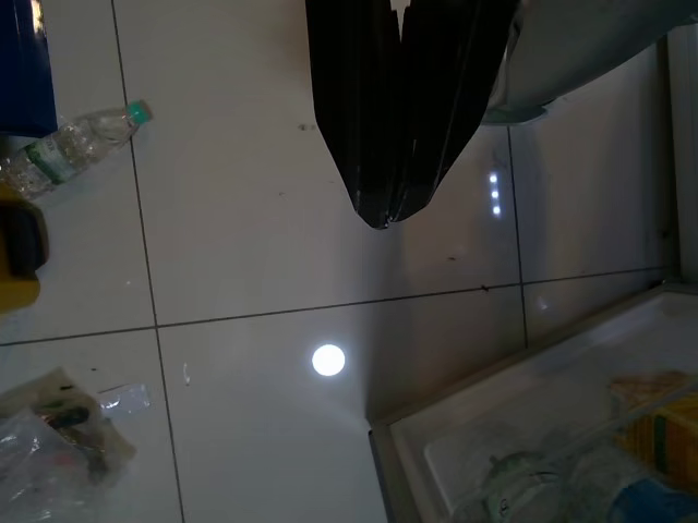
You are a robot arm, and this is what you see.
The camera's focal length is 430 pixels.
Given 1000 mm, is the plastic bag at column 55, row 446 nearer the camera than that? Yes.
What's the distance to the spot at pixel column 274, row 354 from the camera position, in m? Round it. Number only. 0.65
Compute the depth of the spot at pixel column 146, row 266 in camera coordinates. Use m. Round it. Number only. 0.63
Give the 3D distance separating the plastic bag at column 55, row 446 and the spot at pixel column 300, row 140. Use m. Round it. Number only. 0.54
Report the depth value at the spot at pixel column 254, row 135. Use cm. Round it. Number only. 62
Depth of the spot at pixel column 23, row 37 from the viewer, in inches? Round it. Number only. 23
